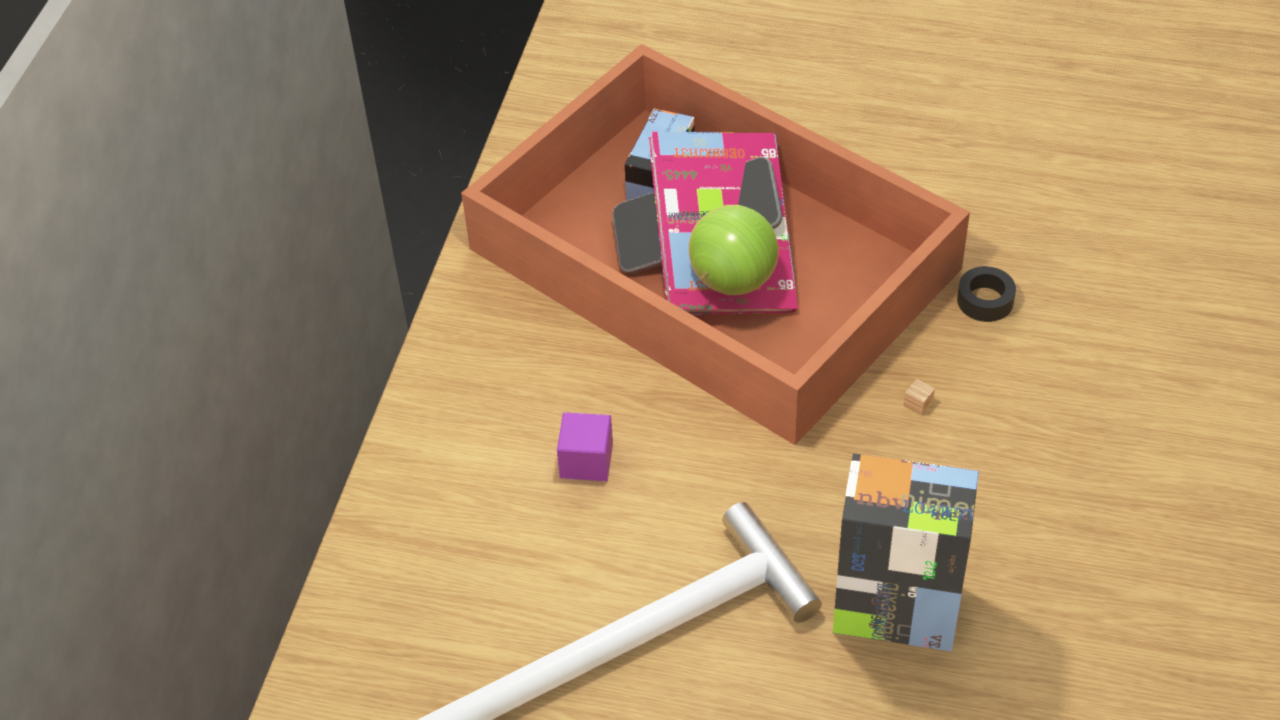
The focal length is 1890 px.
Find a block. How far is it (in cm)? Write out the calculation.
Location: (585, 446)
Edges: (582, 479), (587, 414)
Size in the image = sqrt((587 - 582)**2 + (479 - 414)**2) = 65 px
Real size ~ 5.5 cm
Depth = focal length * real size / size in the image = 1890 * 5.5 / 65 = 159.9 cm
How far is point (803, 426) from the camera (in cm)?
161.4
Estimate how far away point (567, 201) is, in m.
1.815
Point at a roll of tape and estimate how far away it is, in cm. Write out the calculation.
Location: (983, 306)
Edges: (958, 290), (1014, 298)
Size in the image = sqrt((1014 - 958)**2 + (298 - 290)**2) = 57 px
Real size ~ 5.1 cm
Depth = focal length * real size / size in the image = 1890 * 5.1 / 57 = 169.1 cm
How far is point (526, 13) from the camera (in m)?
3.454
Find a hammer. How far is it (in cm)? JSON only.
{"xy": [652, 621], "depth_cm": 148.3}
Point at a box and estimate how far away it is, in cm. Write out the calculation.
Location: (903, 551)
Edges: (840, 543), (966, 561)
Size in the image = sqrt((966 - 840)**2 + (561 - 543)**2) = 127 px
Real size ~ 9.3 cm
Depth = focal length * real size / size in the image = 1890 * 9.3 / 127 = 138.4 cm
